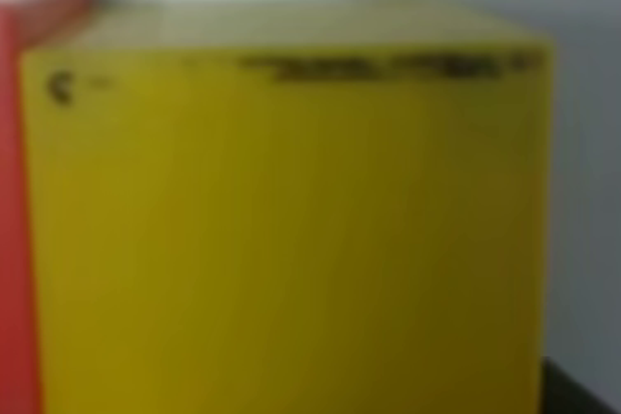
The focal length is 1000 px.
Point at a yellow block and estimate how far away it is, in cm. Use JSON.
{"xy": [289, 195], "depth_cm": 7.2}
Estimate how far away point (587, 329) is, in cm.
11.5
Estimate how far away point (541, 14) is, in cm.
10.8
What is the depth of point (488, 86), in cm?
7.0
